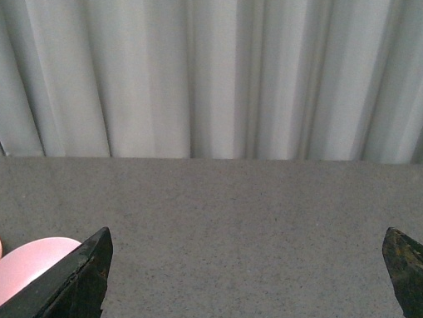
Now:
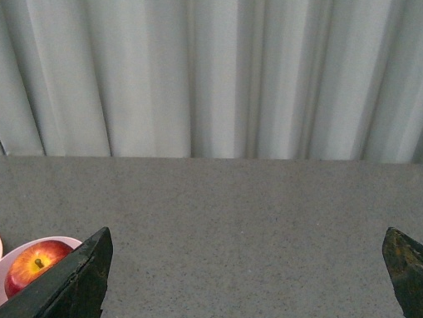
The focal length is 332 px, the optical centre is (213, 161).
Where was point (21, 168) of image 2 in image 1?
[20, 169]
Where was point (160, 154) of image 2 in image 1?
[160, 155]
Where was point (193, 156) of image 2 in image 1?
[192, 156]
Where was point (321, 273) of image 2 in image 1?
[320, 273]
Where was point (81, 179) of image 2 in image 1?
[80, 180]
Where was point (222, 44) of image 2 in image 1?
[221, 45]
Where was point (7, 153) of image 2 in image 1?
[6, 154]
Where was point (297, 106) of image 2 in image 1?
[297, 106]
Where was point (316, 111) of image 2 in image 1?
[315, 111]
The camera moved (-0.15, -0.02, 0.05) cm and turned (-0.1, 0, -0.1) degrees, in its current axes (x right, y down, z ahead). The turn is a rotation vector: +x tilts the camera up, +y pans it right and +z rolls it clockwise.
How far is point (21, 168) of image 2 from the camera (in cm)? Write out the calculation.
In image 1: (20, 169)
Lens distortion: small
Corrected for the turn = (20, 169) rotated by (0.1, 0, 0.1) degrees = (20, 168)
Disparity in x = 20 - 21 = -1 px, too small to triangulate
Depth by eye ≈ 68.6 cm
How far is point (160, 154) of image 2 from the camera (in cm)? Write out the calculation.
In image 1: (160, 155)
Lens distortion: small
Corrected for the turn = (160, 155) rotated by (0.1, 0, 0.1) degrees = (160, 154)
Disparity in x = 160 - 160 = 0 px, too small to triangulate
Depth by eye ≈ 72.6 cm
